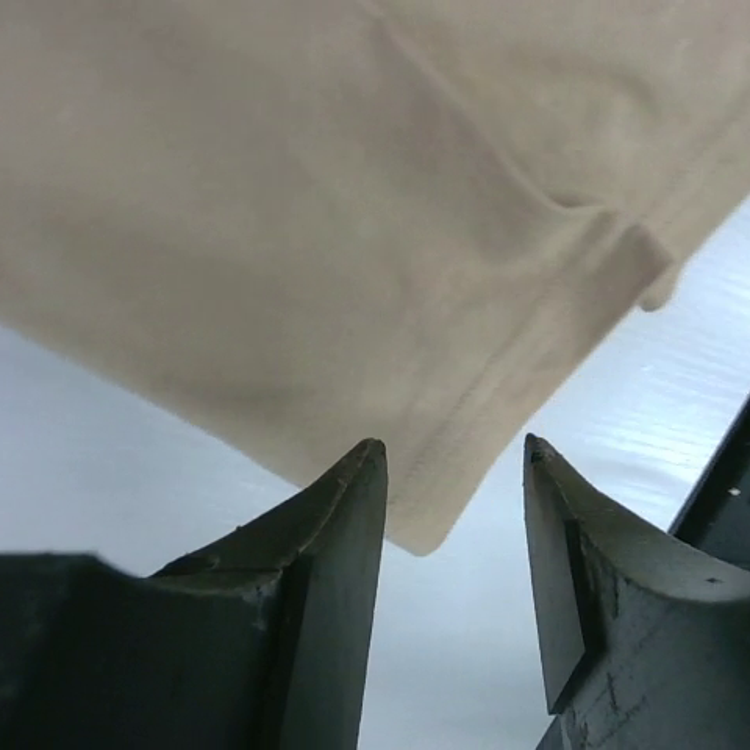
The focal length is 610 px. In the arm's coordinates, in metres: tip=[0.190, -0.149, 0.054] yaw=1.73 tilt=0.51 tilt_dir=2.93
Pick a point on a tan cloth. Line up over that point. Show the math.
Tan cloth: pixel (324, 225)
Where the gripper would land: (427, 387)
Error right in the picture: about -0.026 m
Error up in the picture: about 0.051 m
Picture right, in the arm's axes = (cos(yaw), sin(yaw)) = (cos(1.73), sin(1.73)) = (-0.159, 0.987)
Picture up, in the arm's axes = (-sin(yaw), cos(yaw)) = (-0.987, -0.159)
Move = error right * picture right + error up * picture up = -0.026 * (-0.159, 0.987) + 0.051 * (-0.987, -0.159) = (-0.046, -0.034) m
Target = tip + move = (0.190, -0.149) + (-0.046, -0.034) = (0.144, -0.183) m
Distance to move = sqrt((-0.046)^2 + (-0.034)^2) = 0.057 m
Lined up to begin with (within 0.02 m)? 0.057 >= 0.02, so no
